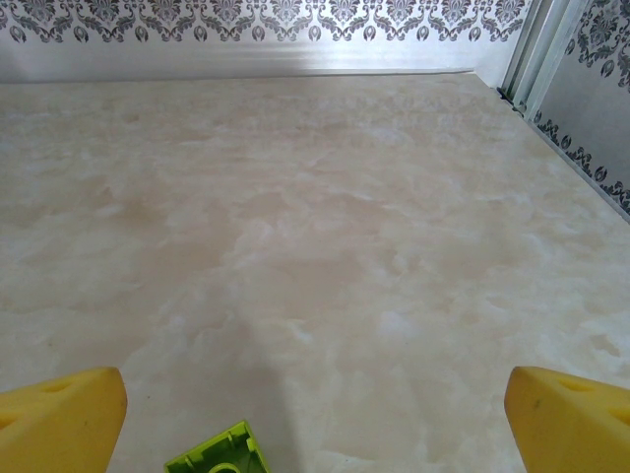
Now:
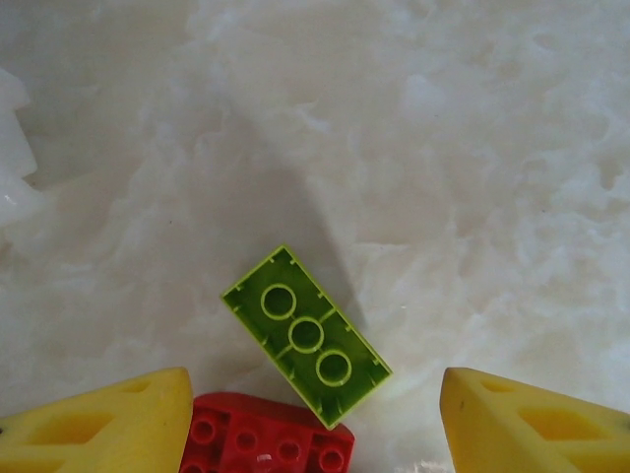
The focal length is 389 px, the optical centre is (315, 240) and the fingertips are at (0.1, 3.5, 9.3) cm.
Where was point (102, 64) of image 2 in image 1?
[151, 271]
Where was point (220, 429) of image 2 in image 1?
out of view
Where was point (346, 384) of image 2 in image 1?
out of view
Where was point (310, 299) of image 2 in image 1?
out of view
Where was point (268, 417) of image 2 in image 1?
out of view
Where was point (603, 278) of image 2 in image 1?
out of view
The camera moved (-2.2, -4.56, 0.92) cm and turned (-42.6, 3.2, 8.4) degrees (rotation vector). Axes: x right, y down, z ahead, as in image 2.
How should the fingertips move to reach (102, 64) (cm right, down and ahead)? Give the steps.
Match in image 1: (151, 271)
Lens distortion: small
Corrected for the turn = (151, 271) rotated by (42.6, -3.2, -8.4) degrees = (64, -30)
Shift in y = -30 − 64 = -94 px
Pixels from centre = -30 − 240 = -270 px
Depth = (focal length × move down − pixels from centre × move ahead) ÷ shift = (389 × (-4.56) − (-270) × 0.92) ÷ (-94) = (-1773.84 − (-248.4)) ÷ (-94) = -1525.44 ÷ (-94) = 16.2 cm
Right of the camera = (x − centre x) × depth ÷ focal length = (102 − 315) × 16.2 ÷ 389 = -8.9 cm
Down from the camera = (y − centre y) × depth ÷ focal length = (64 − 240) × 16.2 ÷ 389 = -7.3 cm
From the fingertips = (right, down, depth) − fingertips = (-8.9, -7.3, 16.2) − (0.1, 3.5, 9.3) = (-9.0, -10.8, 6.9) cm
Is that point where the fingertips would close? no
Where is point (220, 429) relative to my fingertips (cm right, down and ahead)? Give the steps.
Match in image 1: out of view, so can't triangulate
Estimated depth ≈ 14.4 cm
Right of the camera = (x − centre x) × depth ÷ focal length = (220 − 315) × 14.4 ÷ 389 = -3.5 cm
Down from the camera = (y − centre y) × depth ÷ focal length = (429 − 240) × 14.4 ÷ 389 = 7.0 cm
From the fingertips = (right, down, depth) − fingertips = (-3.5, 7.0, 14.4) − (0.1, 3.5, 9.3) = (-3.6, 3.5, 5.1) cm
Is that point where the fingertips would close? no
